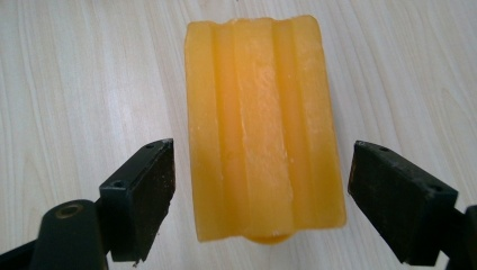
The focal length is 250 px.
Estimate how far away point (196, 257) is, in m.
0.19
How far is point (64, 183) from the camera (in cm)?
19.4
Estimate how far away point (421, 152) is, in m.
0.20
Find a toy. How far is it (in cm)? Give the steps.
Position in the image: (261, 123)
Opposite edges: (189, 135), (333, 126)
Size in the image = √((333 - 189)² + (135 - 126)²) = 144 px
Real size ≈ 6.8 cm
Depth = focal length · real size / size in the image = 250 · 6.8 / 144 = 11.8 cm
